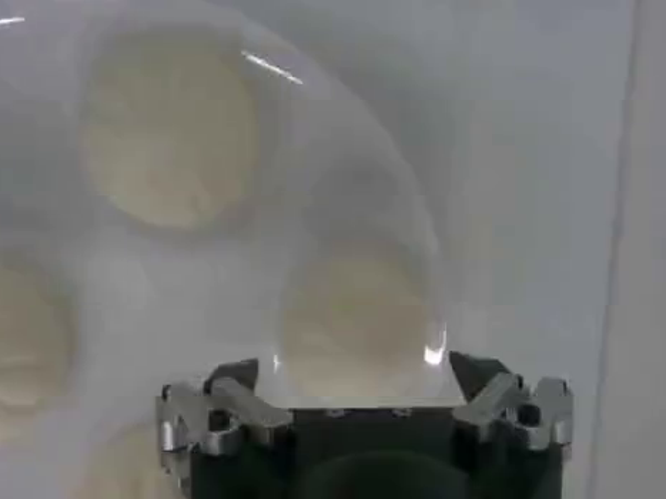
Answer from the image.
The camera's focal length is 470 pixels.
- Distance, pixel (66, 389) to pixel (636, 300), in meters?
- ~0.362 meters
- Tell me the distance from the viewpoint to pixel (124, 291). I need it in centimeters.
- ~21.6 centimeters
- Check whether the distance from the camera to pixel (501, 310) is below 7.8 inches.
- no
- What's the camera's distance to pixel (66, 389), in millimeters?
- ~210 millimeters
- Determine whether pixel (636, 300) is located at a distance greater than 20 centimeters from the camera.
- yes
